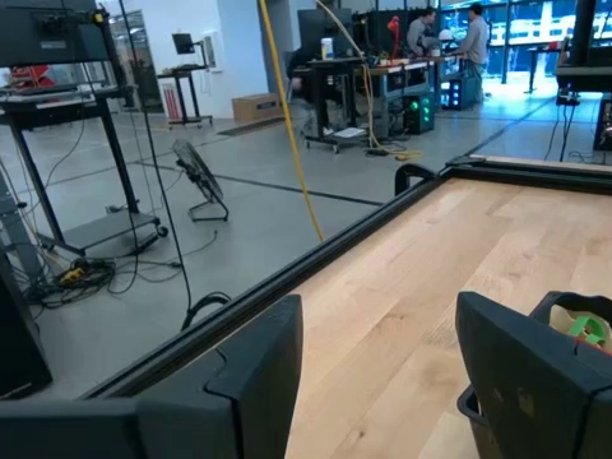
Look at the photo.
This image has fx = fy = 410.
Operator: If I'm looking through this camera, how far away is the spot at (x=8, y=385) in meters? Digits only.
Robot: 1.54
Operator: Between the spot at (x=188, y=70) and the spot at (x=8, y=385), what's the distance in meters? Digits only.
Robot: 4.80
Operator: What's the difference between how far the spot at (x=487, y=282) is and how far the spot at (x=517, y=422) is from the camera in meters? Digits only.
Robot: 0.34
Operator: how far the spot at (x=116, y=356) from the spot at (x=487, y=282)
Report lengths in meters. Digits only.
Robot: 1.67
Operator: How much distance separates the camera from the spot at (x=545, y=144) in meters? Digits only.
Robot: 3.71
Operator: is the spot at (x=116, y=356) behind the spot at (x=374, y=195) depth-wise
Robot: nope
